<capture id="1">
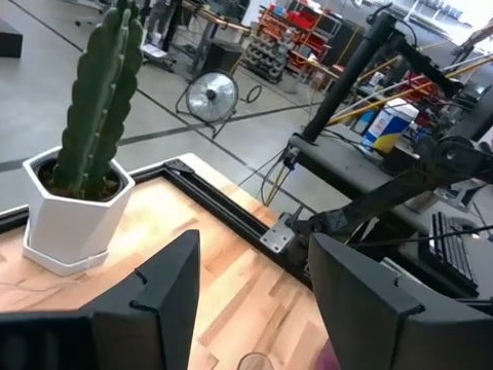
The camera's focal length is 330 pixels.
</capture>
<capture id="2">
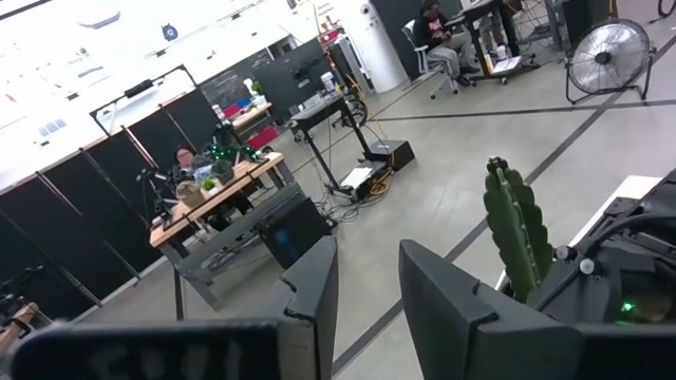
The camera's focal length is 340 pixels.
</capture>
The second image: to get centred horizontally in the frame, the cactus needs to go left.
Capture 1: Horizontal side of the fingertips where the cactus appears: left
